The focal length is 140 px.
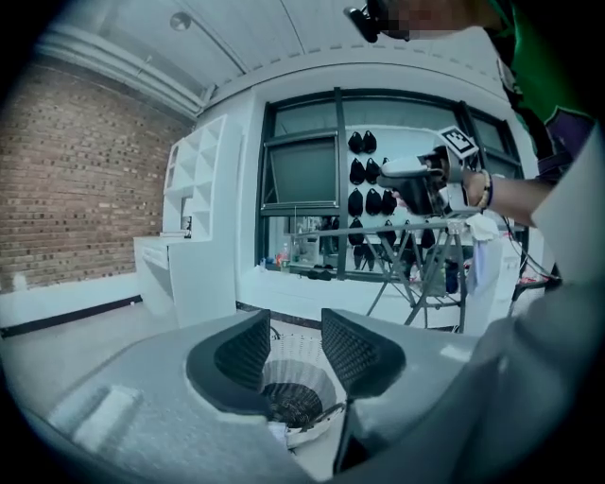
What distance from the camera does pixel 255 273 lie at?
4.921 feet

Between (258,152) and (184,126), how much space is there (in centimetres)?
140.3

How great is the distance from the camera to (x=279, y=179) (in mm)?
1743

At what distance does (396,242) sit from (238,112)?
2.323 m

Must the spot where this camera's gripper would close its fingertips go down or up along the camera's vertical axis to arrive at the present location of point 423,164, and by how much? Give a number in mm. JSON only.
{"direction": "up", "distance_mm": 171}

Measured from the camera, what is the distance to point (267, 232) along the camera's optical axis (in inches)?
70.15

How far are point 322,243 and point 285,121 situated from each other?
1.733m

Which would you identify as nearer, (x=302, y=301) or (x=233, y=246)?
(x=302, y=301)

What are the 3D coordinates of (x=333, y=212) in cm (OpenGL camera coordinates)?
(32.2, 25.2, -133.8)

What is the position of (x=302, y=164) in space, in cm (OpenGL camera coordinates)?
(3.1, 87.9, -160.1)

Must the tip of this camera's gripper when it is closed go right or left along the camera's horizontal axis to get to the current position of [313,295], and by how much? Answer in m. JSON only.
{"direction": "right", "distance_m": 0.108}

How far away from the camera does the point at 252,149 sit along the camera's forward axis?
139.8 centimetres

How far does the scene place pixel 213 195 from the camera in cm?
101.7

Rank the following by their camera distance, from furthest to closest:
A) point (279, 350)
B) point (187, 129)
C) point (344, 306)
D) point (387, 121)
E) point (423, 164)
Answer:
1. point (187, 129)
2. point (387, 121)
3. point (344, 306)
4. point (279, 350)
5. point (423, 164)

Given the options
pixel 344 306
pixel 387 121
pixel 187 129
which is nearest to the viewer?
pixel 344 306

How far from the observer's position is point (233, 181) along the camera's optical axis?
1.219 meters

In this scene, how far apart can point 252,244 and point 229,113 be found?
173.1 centimetres

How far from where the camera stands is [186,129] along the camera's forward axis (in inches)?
59.15

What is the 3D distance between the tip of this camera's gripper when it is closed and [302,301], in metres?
1.155

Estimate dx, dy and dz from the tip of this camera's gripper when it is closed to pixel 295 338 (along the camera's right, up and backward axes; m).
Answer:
(-0.025, -0.375, -0.429)

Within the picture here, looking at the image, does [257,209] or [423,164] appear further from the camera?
[257,209]

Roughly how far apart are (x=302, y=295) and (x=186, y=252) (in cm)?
93.2

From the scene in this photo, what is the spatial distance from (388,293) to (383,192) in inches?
36.95

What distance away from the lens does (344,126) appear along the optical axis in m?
1.231

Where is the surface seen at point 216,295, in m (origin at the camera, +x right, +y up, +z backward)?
(-0.701, -0.480, -1.065)

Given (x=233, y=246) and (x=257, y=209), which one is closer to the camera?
(x=233, y=246)

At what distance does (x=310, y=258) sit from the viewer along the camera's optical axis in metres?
1.681
